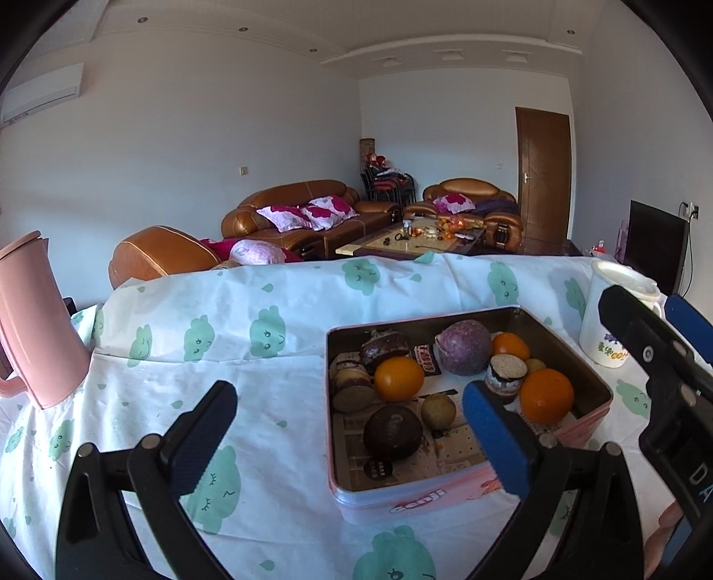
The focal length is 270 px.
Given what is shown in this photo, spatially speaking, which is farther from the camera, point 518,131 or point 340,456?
point 518,131

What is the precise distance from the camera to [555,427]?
0.152 metres

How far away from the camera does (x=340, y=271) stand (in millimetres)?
315

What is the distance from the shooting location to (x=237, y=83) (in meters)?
2.048

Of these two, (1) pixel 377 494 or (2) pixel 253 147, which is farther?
(2) pixel 253 147

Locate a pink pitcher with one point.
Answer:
(35,321)

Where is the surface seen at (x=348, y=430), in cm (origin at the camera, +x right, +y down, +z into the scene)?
(-0.1, 9.3, 18.8)

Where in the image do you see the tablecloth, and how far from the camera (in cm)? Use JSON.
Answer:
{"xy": [266, 321], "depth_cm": 29.9}

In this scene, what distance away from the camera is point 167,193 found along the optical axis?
1871 mm

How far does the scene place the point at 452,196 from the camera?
330.4cm

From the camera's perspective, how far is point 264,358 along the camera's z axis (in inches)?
10.80

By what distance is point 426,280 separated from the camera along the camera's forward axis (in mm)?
302

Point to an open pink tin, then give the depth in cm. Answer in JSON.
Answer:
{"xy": [473, 486], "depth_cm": 11.3}

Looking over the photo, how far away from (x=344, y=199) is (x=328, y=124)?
1.292 m

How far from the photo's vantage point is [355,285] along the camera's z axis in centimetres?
30.4

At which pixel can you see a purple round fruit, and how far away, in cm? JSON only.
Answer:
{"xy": [462, 348], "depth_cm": 20.6}

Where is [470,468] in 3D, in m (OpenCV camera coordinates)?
(0.059, 0.079, 0.105)

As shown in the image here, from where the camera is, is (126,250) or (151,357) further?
(126,250)

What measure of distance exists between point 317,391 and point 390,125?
15.954 ft

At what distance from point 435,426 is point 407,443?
0.096 feet

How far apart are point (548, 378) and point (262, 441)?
8.77 inches
